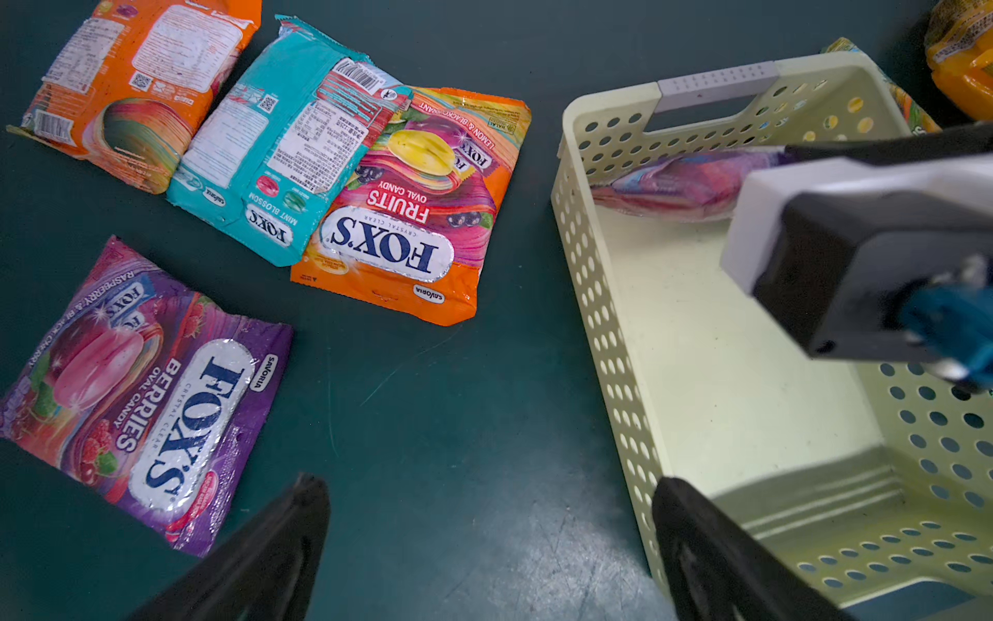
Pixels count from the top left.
> Determine if the orange bag at (133, 81) is positioned left of the end effector. Answer yes or no.
Yes.
> Determine if the teal mint bag at (280, 145) is positioned left of the end effector. Answer yes or no.
Yes.
> In the camera on the hand, the orange bag at (133, 81) is how much up or down from the gripper center line (cm)? A rough figure will do.
up 11
> How deep is the teal mint bag at (280, 145) relative to the fingertips, in the gripper's pointing direction (cm)? A rough figure will do.
21
